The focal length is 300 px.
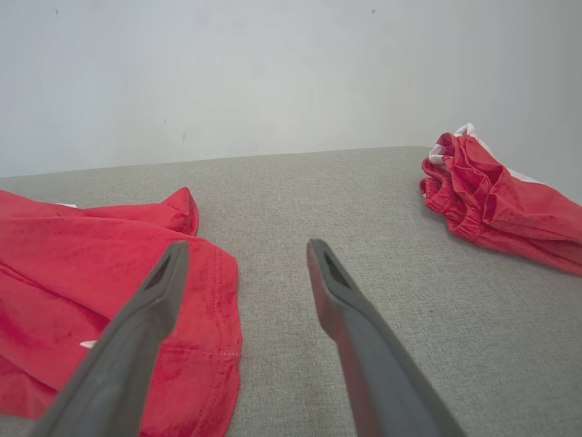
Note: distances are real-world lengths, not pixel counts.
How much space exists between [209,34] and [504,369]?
62.3 centimetres

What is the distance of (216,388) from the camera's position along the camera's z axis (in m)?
0.160

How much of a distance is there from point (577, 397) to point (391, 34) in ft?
1.991

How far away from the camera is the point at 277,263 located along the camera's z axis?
24.5 cm

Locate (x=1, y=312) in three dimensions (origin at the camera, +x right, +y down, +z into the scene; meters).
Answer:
(-0.190, 0.061, 0.167)

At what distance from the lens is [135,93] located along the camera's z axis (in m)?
0.569

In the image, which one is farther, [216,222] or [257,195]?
[257,195]

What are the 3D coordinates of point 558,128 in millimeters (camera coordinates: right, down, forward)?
(600, -200, 722)

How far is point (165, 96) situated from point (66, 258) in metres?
0.483

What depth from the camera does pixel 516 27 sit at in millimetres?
610

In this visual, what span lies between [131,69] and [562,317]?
691 mm

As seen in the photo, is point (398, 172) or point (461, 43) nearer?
point (398, 172)

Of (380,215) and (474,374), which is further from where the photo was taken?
(380,215)

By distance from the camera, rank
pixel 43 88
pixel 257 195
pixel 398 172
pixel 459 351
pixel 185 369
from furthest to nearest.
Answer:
pixel 43 88, pixel 398 172, pixel 257 195, pixel 459 351, pixel 185 369

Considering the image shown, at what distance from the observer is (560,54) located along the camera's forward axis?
2.112 ft

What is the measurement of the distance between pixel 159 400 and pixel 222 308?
6.7cm

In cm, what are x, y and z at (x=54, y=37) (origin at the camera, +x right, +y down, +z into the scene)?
(-42.7, -33.2, 50.5)

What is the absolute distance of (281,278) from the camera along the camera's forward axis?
0.232 meters

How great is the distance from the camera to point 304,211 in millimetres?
312

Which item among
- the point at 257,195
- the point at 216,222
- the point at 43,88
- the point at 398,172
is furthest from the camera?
the point at 43,88

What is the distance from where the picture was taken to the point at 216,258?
0.704ft

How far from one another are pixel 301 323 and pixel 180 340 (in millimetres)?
81

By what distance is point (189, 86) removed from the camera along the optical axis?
0.579 meters
